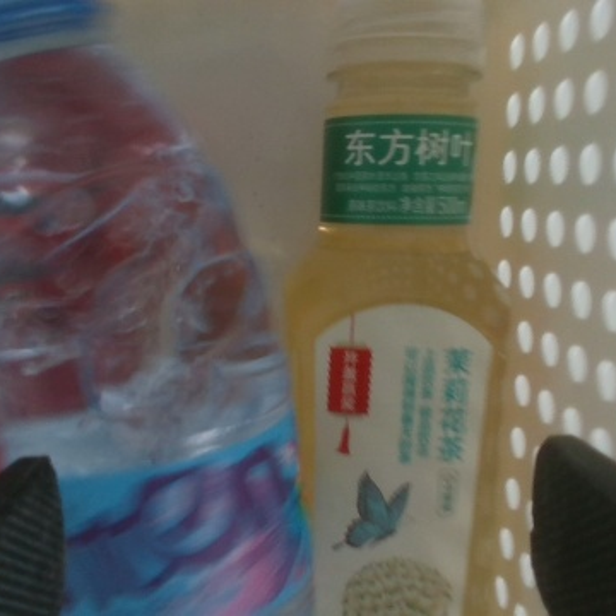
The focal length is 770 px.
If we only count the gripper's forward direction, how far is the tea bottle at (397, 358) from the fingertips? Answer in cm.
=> Approx. 6.8 centimetres.
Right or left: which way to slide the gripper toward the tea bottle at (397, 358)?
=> Right.
